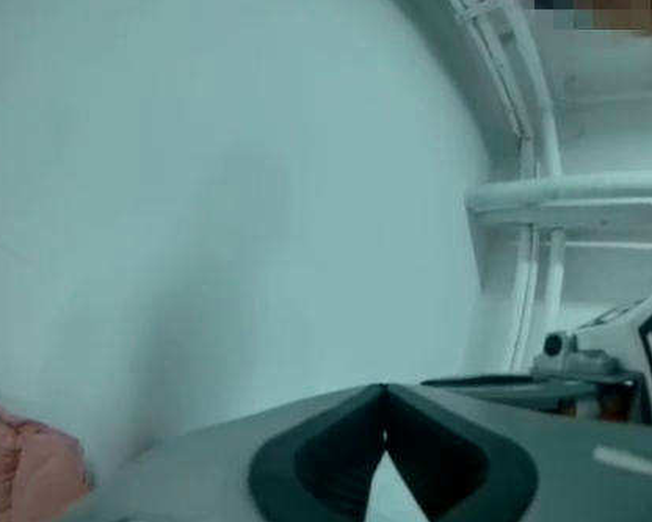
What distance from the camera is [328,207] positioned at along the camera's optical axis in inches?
29.44

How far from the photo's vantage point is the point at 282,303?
667 millimetres

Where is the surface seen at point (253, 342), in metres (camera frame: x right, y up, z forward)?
(-0.201, -0.217, 0.619)

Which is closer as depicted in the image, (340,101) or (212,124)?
(212,124)

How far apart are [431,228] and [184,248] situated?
102.1 centimetres

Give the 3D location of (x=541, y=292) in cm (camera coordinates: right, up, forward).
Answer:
(132.1, -18.9, 107.4)

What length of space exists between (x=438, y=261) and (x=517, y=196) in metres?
0.623

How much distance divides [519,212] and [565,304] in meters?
0.690

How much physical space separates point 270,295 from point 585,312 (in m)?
1.751

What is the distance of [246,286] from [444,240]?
1.008 m

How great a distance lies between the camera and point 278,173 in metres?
0.652

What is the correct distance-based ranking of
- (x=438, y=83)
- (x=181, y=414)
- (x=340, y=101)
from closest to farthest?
(x=181, y=414) → (x=340, y=101) → (x=438, y=83)

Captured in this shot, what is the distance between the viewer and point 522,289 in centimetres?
110.5

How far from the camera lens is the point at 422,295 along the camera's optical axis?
1.046 metres

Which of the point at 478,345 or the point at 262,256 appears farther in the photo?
the point at 478,345

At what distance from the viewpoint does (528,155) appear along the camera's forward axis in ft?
3.972

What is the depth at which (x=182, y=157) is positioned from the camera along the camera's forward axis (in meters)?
0.518

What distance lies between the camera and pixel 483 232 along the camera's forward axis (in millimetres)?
1482

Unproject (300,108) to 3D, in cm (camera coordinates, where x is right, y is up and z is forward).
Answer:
(-9.5, 47.2, 67.6)

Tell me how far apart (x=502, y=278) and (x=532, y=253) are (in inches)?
14.03

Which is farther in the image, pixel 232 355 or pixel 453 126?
pixel 453 126

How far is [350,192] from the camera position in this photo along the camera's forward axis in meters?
0.793

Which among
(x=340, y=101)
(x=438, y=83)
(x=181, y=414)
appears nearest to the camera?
(x=181, y=414)
